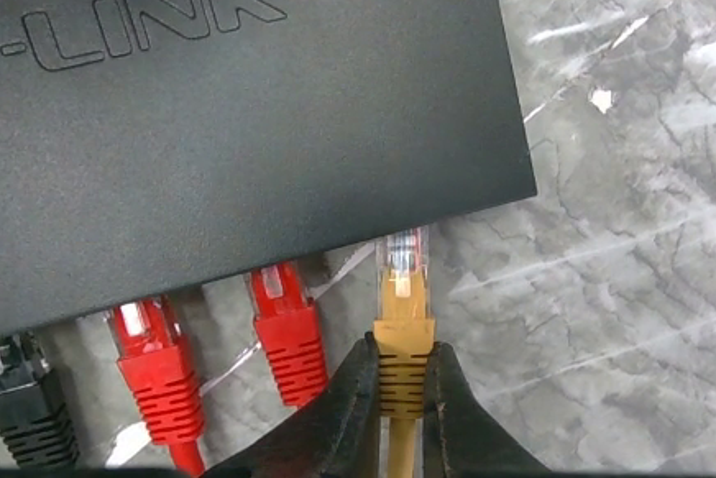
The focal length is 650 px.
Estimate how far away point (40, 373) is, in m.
0.14
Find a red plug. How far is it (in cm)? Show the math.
Location: (156, 367)
Edge pixels: (135, 397), (196, 380)
Size in pixels = sqrt((196 - 135)^2 + (397 - 380)^2) = 63 px
Physical size ≈ 1.3 cm
Depth = focal length * physical size / size in pixels = 650 * 1.3 / 63 = 13.4 cm
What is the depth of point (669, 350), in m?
0.17
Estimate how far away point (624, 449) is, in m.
0.18
